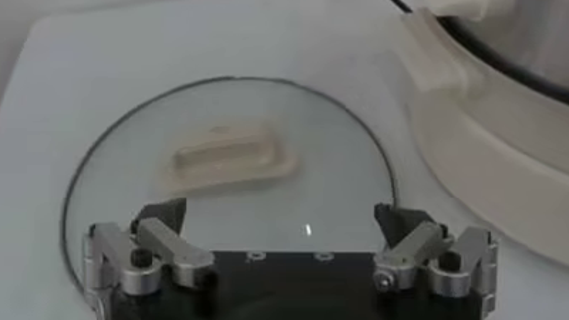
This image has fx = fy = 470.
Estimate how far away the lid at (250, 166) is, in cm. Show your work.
Actual size ≈ 27.9 cm
Opposite edges: (76, 176), (386, 159)
Size in the image = √((386 - 76)² + (176 - 159)²) = 310 px
Distance = focal length × actual size / size in the image = 470 × 27.9 / 310 = 42.3 cm
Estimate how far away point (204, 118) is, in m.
0.466
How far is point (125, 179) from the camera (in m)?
0.415
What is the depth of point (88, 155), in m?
0.438
